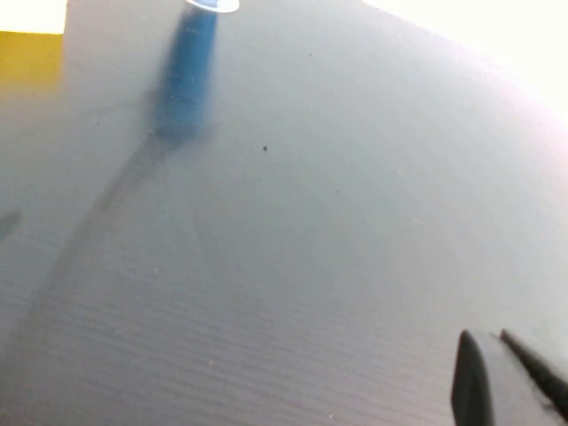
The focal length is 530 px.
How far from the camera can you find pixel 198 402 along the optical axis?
169mm

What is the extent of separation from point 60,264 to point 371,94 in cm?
25.7

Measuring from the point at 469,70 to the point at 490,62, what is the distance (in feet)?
0.154

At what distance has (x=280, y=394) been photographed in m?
0.181

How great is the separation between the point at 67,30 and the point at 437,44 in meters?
0.334

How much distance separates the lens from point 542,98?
0.491 metres

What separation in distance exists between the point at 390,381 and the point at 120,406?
0.325ft

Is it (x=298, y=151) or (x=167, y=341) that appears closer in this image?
(x=167, y=341)

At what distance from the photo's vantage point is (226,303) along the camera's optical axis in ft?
0.655

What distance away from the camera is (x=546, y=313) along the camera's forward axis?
26.6 centimetres

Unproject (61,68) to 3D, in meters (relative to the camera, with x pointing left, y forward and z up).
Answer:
(0.103, 0.260, 0.072)

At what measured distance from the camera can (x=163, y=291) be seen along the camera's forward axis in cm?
19.2

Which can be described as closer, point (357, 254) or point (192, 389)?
point (192, 389)

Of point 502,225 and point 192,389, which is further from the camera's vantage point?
point 502,225

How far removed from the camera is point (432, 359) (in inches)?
8.56

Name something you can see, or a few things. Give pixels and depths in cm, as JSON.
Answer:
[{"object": "blurred blue cone", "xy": [187, 66], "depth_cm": 30.5}]

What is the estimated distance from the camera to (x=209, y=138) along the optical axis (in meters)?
0.265

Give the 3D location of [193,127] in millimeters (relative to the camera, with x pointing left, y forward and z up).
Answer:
(42, 267, 46)
